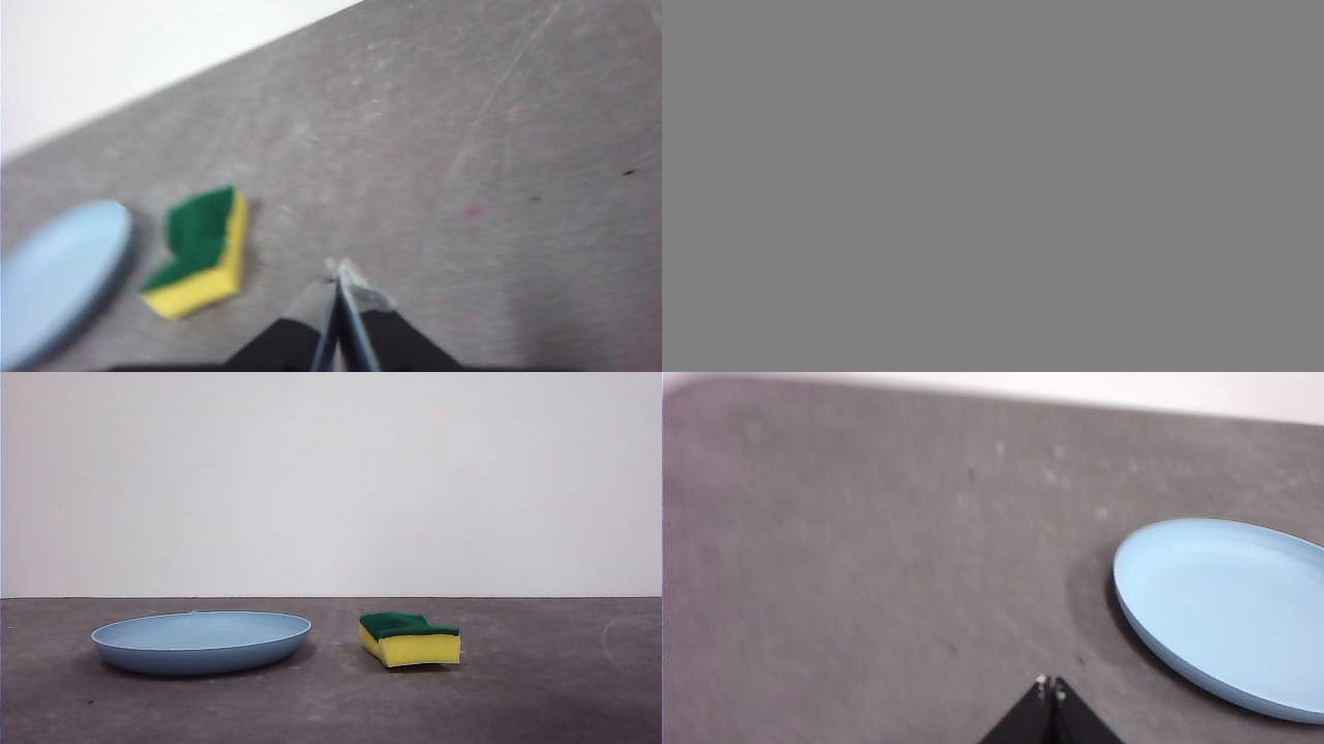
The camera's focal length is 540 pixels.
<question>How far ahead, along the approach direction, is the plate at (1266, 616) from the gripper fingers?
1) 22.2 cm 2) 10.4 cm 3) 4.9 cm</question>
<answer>1) 22.2 cm</answer>
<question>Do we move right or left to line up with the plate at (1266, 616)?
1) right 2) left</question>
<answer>1) right</answer>
